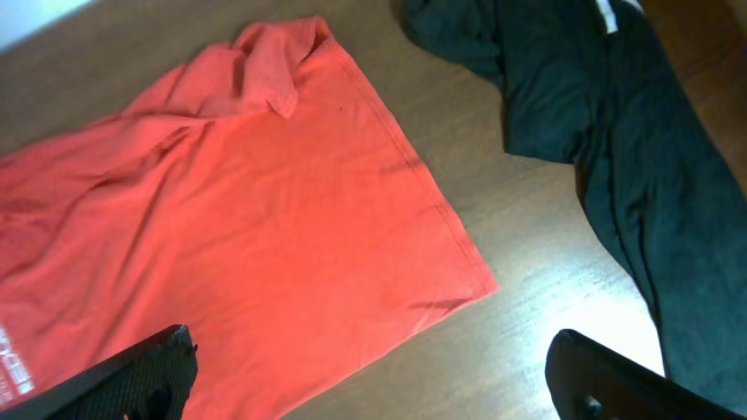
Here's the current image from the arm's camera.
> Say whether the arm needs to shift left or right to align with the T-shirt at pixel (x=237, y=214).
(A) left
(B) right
(A)
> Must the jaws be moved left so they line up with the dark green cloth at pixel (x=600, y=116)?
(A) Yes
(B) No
(B)
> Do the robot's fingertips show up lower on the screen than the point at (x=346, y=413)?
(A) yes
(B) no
(B)
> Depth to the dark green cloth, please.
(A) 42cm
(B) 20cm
(A)
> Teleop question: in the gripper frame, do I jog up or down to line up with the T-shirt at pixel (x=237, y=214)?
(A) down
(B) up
(A)
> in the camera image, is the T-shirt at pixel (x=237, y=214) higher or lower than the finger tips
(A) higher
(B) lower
(A)
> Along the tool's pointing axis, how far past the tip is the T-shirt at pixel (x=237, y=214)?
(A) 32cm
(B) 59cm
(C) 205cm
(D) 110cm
(A)
